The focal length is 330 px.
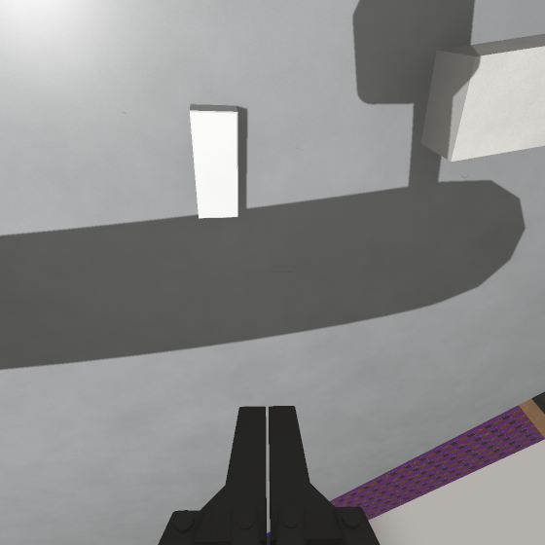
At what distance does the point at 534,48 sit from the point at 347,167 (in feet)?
0.31

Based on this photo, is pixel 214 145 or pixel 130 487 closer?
pixel 214 145

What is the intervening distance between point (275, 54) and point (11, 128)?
0.436 ft

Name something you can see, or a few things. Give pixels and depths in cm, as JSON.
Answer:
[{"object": "block", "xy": [215, 159], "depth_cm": 17.1}]

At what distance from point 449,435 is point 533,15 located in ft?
1.62

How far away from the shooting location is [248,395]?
1.096ft

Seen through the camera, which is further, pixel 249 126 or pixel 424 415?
pixel 424 415

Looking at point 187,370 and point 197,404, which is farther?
point 197,404

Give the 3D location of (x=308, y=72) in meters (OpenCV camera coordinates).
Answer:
(0.018, -0.100, 0.167)

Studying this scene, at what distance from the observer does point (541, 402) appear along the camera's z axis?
2059 millimetres

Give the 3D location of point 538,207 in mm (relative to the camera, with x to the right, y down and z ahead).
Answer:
(196, -48, 245)

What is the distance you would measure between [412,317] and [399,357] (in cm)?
5.8

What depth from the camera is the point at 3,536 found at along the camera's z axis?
0.45 metres

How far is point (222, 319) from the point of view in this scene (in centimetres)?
26.3

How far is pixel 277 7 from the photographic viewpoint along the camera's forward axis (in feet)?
0.49

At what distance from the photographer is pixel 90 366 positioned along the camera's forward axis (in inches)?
10.68

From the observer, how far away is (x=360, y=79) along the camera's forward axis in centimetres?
17.3

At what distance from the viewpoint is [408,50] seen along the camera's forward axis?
0.551 ft
